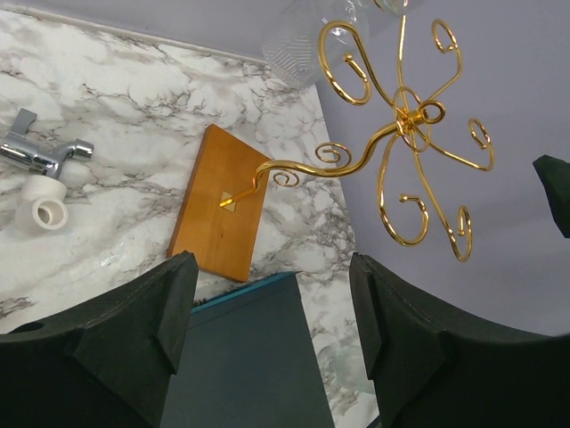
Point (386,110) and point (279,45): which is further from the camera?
point (386,110)
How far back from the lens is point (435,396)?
67 mm
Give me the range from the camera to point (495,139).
557 mm
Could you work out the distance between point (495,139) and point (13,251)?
668 mm
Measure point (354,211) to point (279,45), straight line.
497 mm
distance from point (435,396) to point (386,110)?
689 mm
